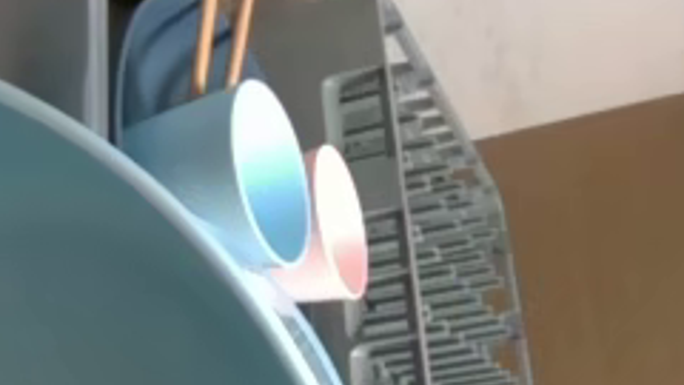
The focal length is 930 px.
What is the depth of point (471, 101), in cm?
108.1
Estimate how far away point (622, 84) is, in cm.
109.9
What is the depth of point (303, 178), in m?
0.408
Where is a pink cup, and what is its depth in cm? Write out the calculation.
Pixel: (326, 275)
Edge pixels: (317, 149), (317, 300)
Size in the image = 300 − 149 = 151 px
Actual size ≈ 7.1 cm
Depth = focal length × actual size / size in the image = 930 × 7.1 / 151 = 43.7 cm
